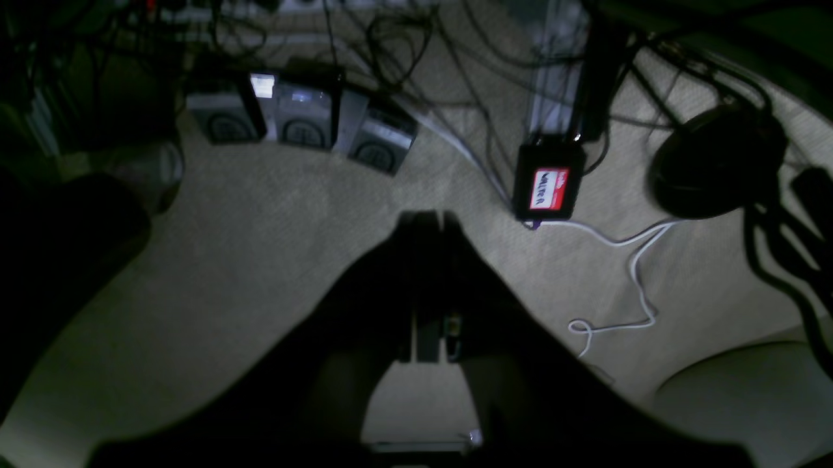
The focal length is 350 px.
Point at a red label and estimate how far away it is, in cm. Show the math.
Pixel: (548, 185)
Endpoints: (545, 210), (552, 167)
Apparent size = sqrt((552 - 545)^2 + (210 - 167)^2) = 44 px
Physical size: about 6.9 cm
Distance from the camera = focal length * physical size / apparent size = 350 * 6.9 / 44 = 54.9 cm
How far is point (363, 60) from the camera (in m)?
0.491
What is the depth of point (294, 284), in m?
0.798
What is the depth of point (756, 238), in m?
0.649
